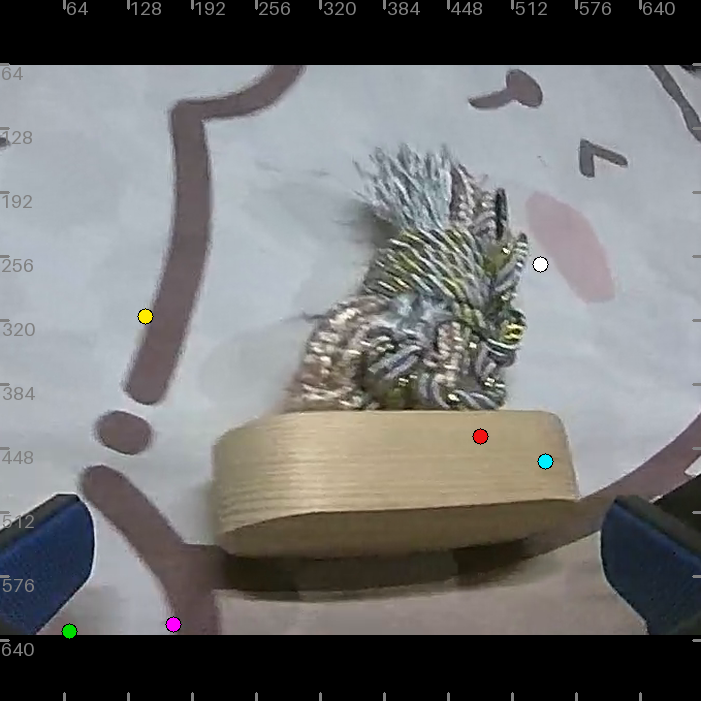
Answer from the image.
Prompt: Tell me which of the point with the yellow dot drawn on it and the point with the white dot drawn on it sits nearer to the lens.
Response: The point with the yellow dot drawn on it

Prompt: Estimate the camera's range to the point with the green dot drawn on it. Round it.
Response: Approximately 0.17 meters

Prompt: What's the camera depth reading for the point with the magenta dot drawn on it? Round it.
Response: Approximately 0.18 meters

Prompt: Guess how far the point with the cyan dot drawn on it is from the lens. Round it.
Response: Approximately 0.18 meters

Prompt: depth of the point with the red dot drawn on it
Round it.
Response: Approximately 0.18 meters

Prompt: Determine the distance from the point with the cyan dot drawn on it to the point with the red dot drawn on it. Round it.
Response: Approximately 0.02 meters

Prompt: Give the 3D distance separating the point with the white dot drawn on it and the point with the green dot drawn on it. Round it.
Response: Approximately 0.19 meters

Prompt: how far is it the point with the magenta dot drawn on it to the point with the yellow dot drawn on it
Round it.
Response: Approximately 0.09 meters

